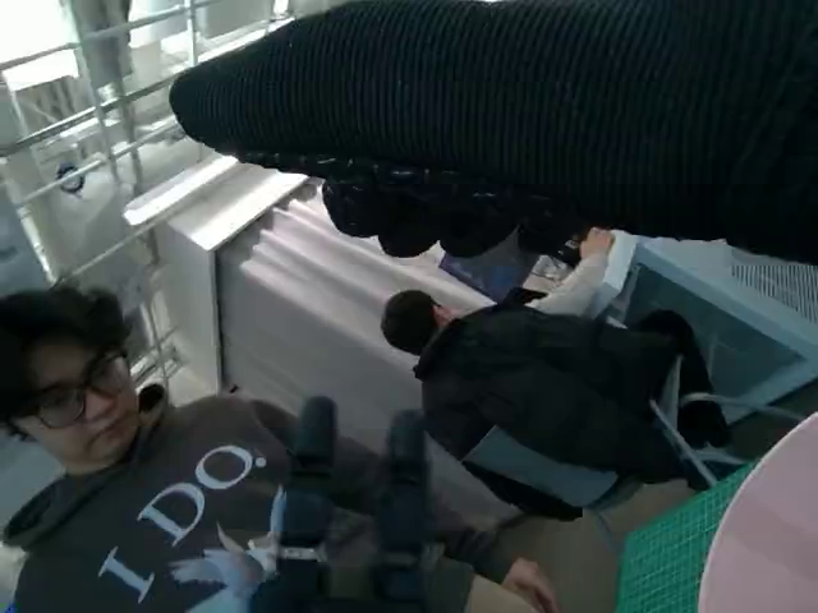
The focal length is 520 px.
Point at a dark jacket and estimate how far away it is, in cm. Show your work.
Position in the image: (566, 383)
Opposite edges: (543, 454), (561, 316)
Apparent span = √((561 − 543)² + (454 − 316)²) = 139 px
True span ≈ 31.4 cm
Distance = focal length × true span ÷ apparent span = 520 × 31.4 ÷ 139 = 117.5 cm
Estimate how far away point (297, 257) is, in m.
3.059
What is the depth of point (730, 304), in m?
1.414
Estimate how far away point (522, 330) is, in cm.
120.5
